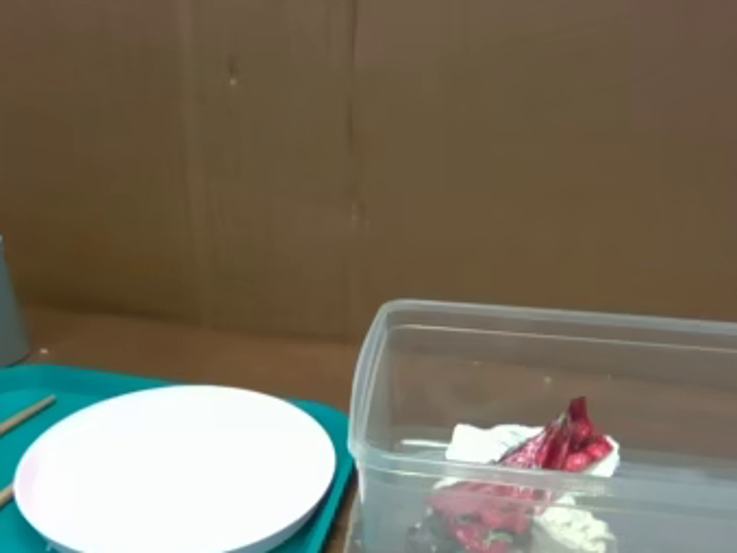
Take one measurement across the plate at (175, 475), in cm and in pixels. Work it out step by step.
Real span ≈ 17.9 cm
Edge pixels: (16, 481), (331, 481)
Span in the image = 331 - 16 = 315 px
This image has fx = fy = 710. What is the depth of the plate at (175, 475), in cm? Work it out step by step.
Depth = focal length × real span / span in the image = 710 × 17.9 / 315 = 40.3 cm
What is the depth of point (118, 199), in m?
0.646
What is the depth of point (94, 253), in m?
0.678
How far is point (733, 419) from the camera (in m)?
0.440
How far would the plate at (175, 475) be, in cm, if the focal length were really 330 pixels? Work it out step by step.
Depth = focal length × real span / span in the image = 330 × 17.9 / 315 = 18.8 cm
